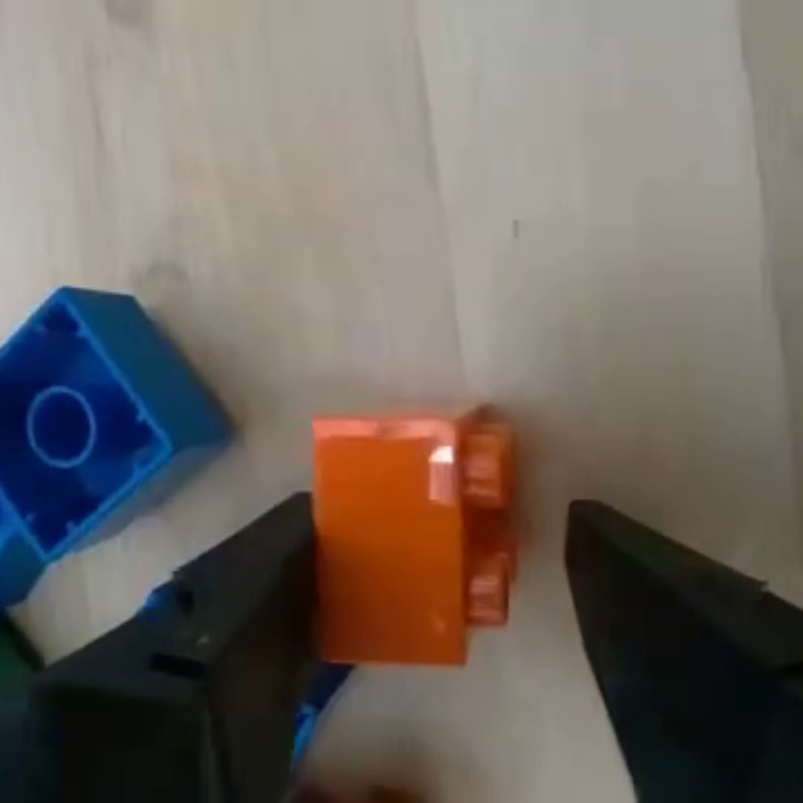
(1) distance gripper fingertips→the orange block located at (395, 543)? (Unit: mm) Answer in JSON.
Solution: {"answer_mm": 22}
